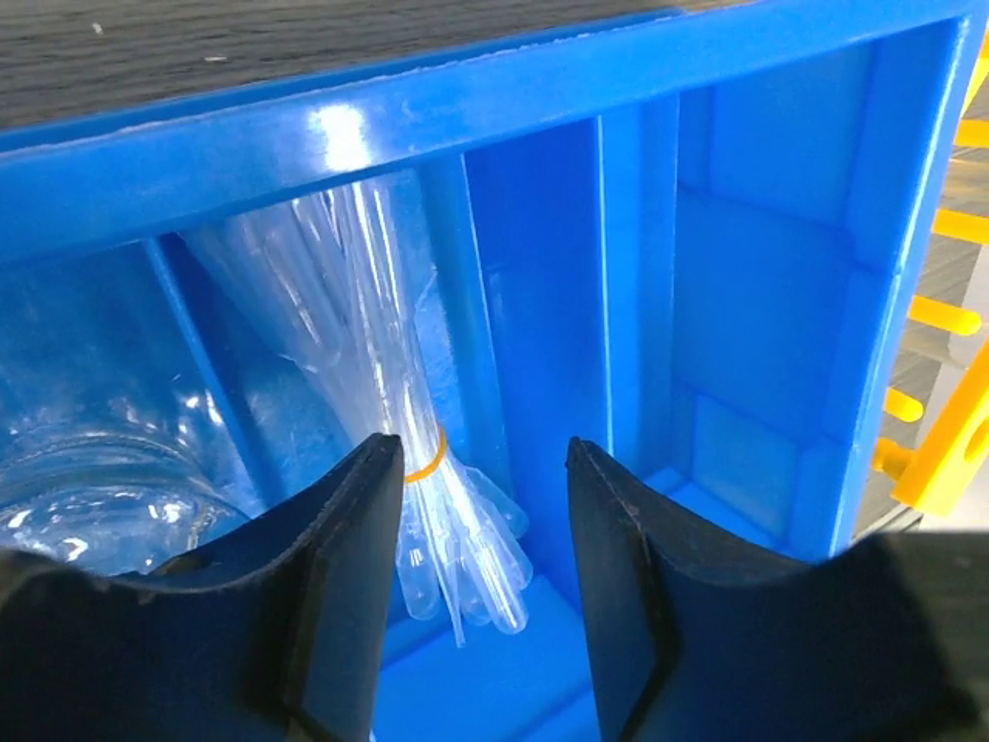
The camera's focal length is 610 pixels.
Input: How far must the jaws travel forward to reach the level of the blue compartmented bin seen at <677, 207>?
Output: Counting only the direction the gripper points, the blue compartmented bin seen at <677, 207> is ahead of the jaw tips by 102 millimeters.
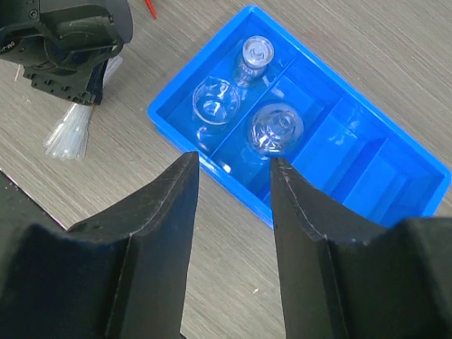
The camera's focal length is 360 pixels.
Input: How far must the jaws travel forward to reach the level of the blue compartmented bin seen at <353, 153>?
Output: Counting only the direction the gripper points, the blue compartmented bin seen at <353, 153> is ahead of the jaw tips by 215 millimeters.
